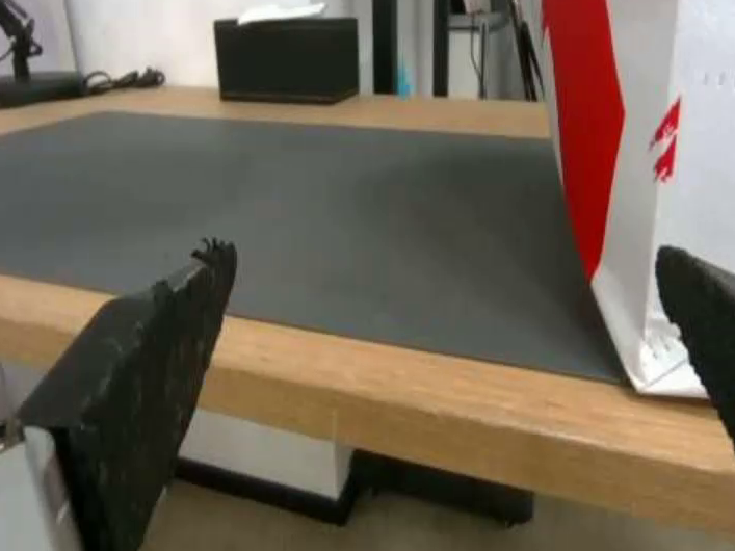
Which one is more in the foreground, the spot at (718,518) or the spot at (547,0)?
That would be the spot at (718,518).

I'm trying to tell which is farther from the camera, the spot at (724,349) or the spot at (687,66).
Looks like the spot at (687,66).

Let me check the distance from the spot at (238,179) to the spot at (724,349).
Around 43.7 centimeters.

